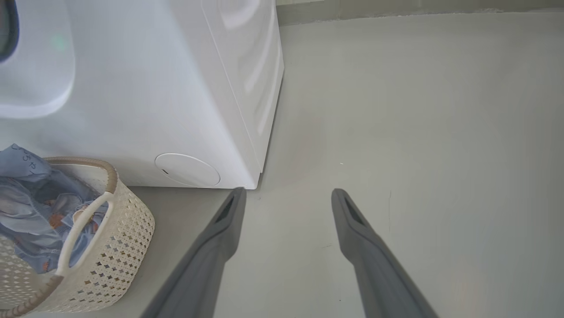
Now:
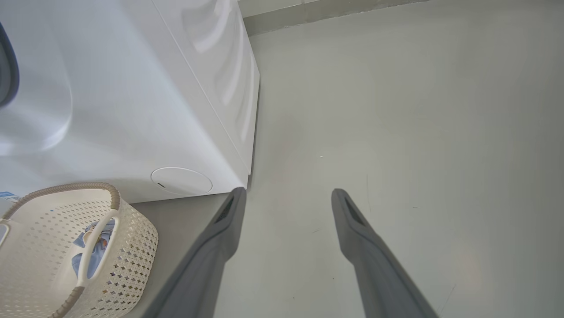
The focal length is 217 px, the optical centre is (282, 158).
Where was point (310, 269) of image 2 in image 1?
[317, 290]
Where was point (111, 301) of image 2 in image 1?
[93, 293]
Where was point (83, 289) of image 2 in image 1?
[62, 278]
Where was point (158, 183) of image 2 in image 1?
[162, 169]
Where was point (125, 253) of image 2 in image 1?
[116, 241]
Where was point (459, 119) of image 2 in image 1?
[499, 145]
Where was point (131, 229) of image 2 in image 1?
[126, 215]
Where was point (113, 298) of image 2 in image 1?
[96, 290]
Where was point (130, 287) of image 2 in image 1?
[117, 279]
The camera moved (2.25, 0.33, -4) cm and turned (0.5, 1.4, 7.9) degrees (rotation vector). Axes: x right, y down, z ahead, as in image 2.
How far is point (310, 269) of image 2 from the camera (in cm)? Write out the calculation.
In image 1: (317, 290)
Lens distortion: small
Corrected for the turn = (317, 290) rotated by (-0.5, -1.4, -7.9) degrees = (330, 286)
Disparity in x = 330 - 310 = 20 px
Pixels from centre = 330 - 282 = 48 px
Depth = (focal length * move right - pixels from centre * move ahead) / disparity = (217 * 2.25 - 48 * (-4)) / 20 = (488.25 - (-192)) / 20 = 680.25 / 20 = 34.0 cm
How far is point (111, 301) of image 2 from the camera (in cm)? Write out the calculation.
In image 1: (93, 293)
Lens distortion: too large to triangulate
Estimated depth ~ 31.0 cm
